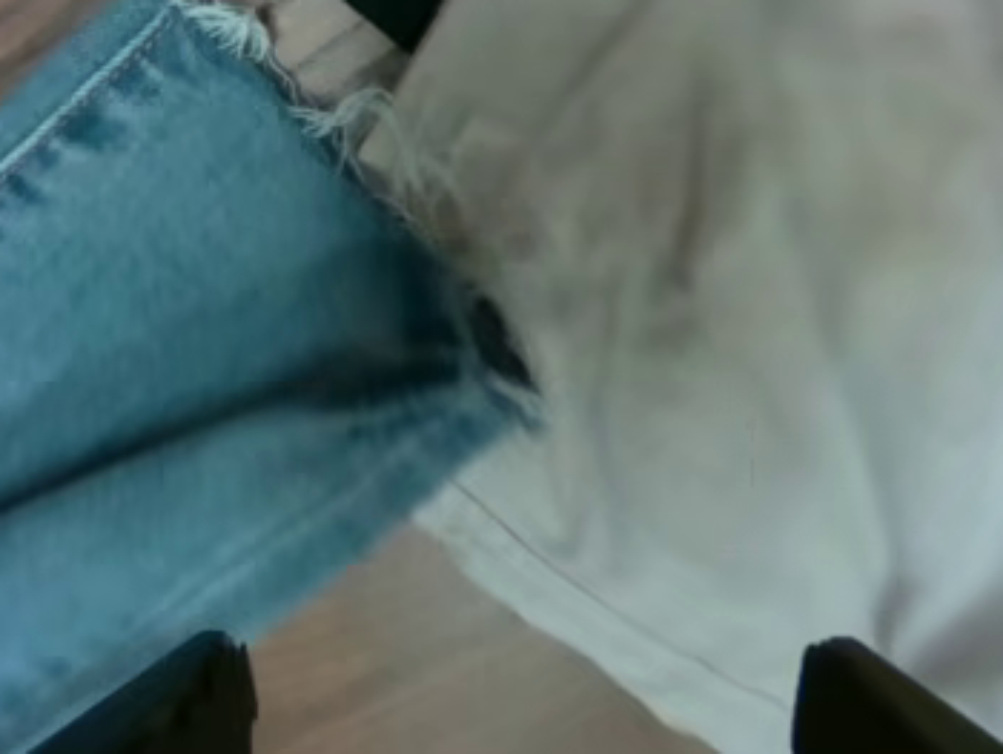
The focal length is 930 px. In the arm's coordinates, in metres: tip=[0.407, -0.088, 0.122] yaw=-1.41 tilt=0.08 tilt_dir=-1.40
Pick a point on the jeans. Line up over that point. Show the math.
Jeans: pixel (113, 391)
Spot straight below the gripper: (481, 278)
Offset right in the image ≈ -0.085 m
Offset up in the image ≈ -0.028 m
Image right, in the arm's axes = (cos(yaw), sin(yaw)) = (cos(-1.41), sin(-1.41)) = (0.160, -0.987)
Image up, in the arm's axes = (-sin(yaw), cos(yaw)) = (0.987, 0.160)
Move = offset right * image right + offset up * image up = -0.085 * (0.160, -0.987) + (-0.028) * (0.987, 0.160) = (-0.041, 0.079) m
Goal = tip + move = (0.407, -0.088) + (-0.041, 0.079) = (0.366, -0.009) m
Distance to move = sqrt((-0.041)^2 + 0.079^2) = 0.089 m
Lined up already (within 0.02 m)? 0.089 >= 0.02, so no
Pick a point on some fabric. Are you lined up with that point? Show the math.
Fabric: pixel (921, 150)
Spot straight below the gripper: (481, 278)
Offset right in the image ≈ 0.082 m
Offset up in the image ≈ 0.032 m
Image right, in the arm's axes = (cos(yaw), sin(yaw)) = (cos(-1.41), sin(-1.41)) = (0.160, -0.987)
Image up, in the arm's axes = (-sin(yaw), cos(yaw)) = (0.987, 0.160)
Move = offset right * image right + offset up * image up = 0.082 * (0.160, -0.987) + 0.032 * (0.987, 0.160) = (0.045, -0.076) m
Goal = tip + move = (0.407, -0.088) + (0.045, -0.076) = (0.452, -0.164) m
Distance to move = sqrt(0.045^2 + (-0.076)^2) = 0.088 m
Lined up (within 0.02 m)? 0.088 >= 0.02, so no
